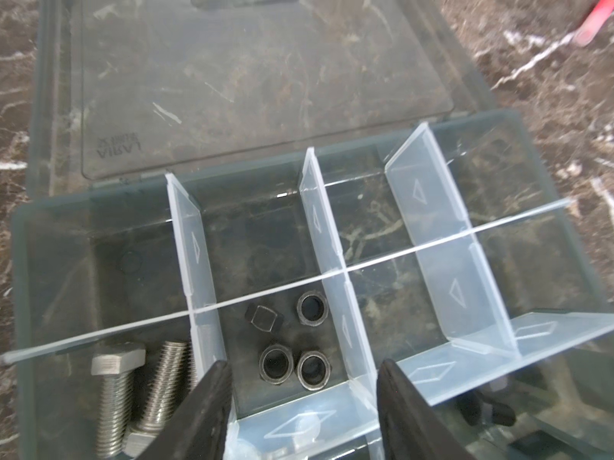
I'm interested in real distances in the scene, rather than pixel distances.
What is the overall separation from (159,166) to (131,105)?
0.05 m

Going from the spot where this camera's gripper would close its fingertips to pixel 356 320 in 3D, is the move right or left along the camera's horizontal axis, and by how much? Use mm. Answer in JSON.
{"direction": "right", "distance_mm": 25}

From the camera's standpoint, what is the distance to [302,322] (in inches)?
6.40

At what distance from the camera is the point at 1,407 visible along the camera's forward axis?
0.471ft

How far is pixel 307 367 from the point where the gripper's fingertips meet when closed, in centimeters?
7.3

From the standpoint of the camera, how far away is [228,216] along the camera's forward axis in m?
0.18

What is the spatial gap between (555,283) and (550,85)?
0.636ft

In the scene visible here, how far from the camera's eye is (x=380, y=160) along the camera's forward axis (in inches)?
7.31

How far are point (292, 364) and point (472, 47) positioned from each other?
0.31 meters

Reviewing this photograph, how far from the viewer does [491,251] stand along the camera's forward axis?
202 mm

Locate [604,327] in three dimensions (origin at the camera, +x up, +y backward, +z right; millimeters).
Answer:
(-48, -136, 155)

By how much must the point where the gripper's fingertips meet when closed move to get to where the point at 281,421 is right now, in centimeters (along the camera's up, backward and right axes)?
(-4.4, -4.3, -1.1)

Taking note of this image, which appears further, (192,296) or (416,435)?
(192,296)

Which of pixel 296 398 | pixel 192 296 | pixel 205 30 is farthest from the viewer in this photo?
pixel 205 30

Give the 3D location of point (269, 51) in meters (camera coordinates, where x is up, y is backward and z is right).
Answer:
(0.141, -0.218, -0.031)

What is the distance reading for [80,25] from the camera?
0.654ft

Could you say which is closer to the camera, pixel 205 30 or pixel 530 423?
pixel 530 423

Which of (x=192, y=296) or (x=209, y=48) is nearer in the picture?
(x=192, y=296)

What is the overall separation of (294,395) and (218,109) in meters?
0.20

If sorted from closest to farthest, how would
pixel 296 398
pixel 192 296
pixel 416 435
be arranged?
pixel 416 435
pixel 192 296
pixel 296 398

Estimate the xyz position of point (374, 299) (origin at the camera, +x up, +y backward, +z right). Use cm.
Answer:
(-4.5, -18.2, 4.7)

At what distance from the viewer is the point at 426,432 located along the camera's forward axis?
0.06m

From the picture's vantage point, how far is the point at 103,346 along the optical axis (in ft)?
0.50

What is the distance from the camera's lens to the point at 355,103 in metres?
0.22

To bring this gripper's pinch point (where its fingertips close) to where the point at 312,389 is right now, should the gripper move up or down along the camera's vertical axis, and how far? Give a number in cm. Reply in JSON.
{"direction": "down", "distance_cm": 3.7}

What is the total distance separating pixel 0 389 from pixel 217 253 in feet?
0.45
